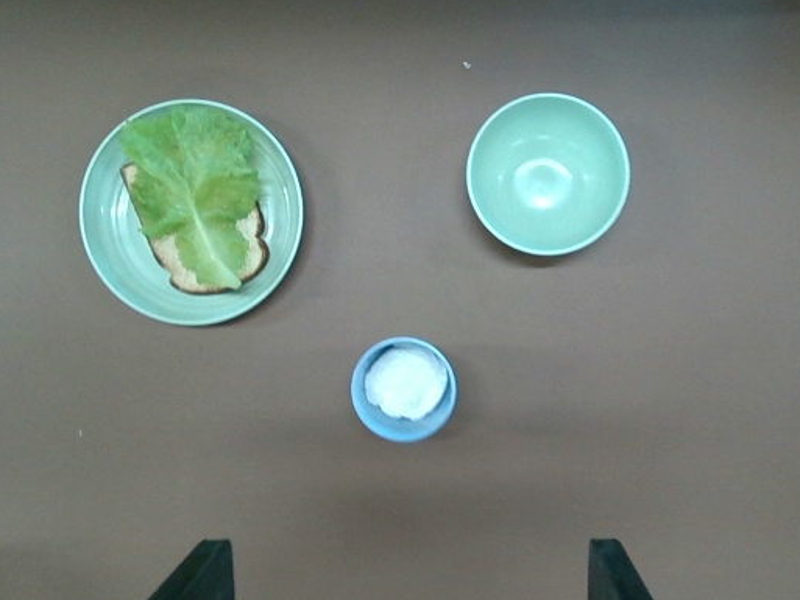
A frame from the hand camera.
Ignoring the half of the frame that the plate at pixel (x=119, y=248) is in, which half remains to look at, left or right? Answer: right
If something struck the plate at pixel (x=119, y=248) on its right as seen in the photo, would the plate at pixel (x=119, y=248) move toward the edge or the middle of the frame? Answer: the edge
